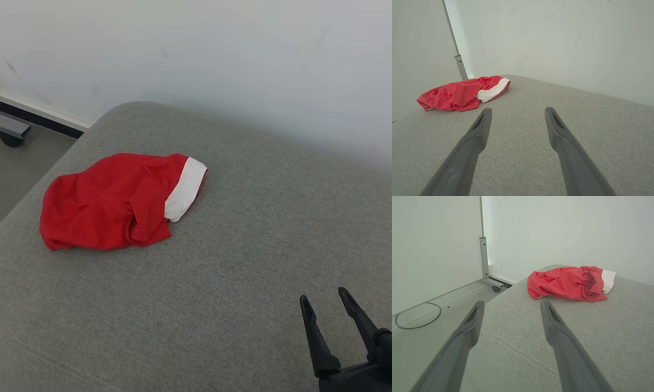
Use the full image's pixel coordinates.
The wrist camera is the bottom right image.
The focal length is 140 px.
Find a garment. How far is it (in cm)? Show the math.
Location: (566, 283)
Endpoints: (527, 286), (603, 283)
Size in the image = sqrt((603 - 527)**2 + (286 - 283)**2) = 76 px
Physical size ~ 18.0 cm
Depth = focal length * physical size / size in the image = 140 * 18.0 / 76 = 33.2 cm
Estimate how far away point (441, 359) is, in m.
0.06
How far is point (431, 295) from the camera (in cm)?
81.3
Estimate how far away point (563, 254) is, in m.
0.77
